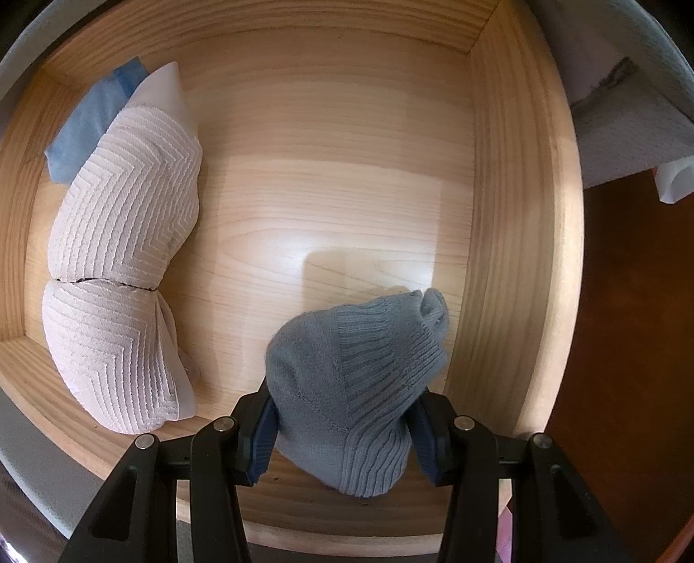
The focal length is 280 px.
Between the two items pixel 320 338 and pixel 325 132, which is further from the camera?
pixel 325 132

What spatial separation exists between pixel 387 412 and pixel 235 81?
0.651 feet

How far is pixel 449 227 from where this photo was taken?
0.143m

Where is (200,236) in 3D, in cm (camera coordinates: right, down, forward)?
(-8.1, -2.6, 13.9)

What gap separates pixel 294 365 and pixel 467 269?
0.350 feet

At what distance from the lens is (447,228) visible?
0.143 meters

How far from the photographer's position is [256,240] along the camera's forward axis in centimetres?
13.9

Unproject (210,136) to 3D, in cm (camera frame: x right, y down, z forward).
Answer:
(-8.0, -8.8, 13.6)

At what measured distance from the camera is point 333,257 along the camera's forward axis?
140 millimetres

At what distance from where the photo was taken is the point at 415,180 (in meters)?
0.139

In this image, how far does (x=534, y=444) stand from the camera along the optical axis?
6.0 centimetres

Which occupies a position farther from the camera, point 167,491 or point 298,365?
point 298,365

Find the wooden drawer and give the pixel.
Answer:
(503, 219)

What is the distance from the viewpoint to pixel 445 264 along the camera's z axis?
144 mm

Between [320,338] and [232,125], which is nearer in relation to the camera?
[320,338]

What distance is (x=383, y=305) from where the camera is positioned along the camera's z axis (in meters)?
0.095

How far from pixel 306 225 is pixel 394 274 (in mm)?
51

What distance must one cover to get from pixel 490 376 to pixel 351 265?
8.5 centimetres
